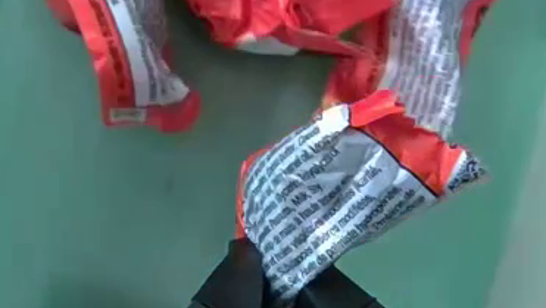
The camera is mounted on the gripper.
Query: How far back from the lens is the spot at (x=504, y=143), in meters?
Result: Depth: 0.152m.
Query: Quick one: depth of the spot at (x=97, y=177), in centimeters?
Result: That's 12.6cm.
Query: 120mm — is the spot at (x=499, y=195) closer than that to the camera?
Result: No
